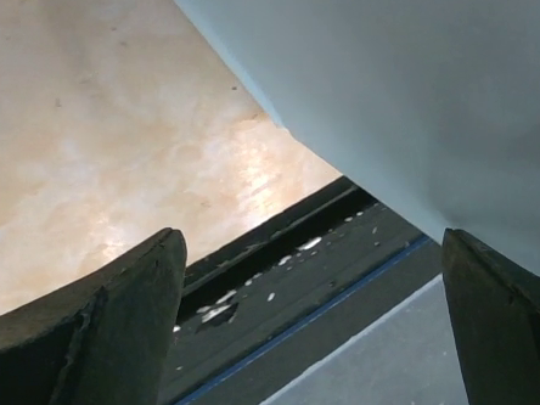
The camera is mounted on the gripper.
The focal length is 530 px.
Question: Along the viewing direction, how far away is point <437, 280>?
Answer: 41.5 centimeters

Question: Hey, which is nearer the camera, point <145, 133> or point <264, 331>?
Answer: point <145, 133>

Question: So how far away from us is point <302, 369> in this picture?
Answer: 37.5 centimeters

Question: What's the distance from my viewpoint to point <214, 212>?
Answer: 25.6 centimeters

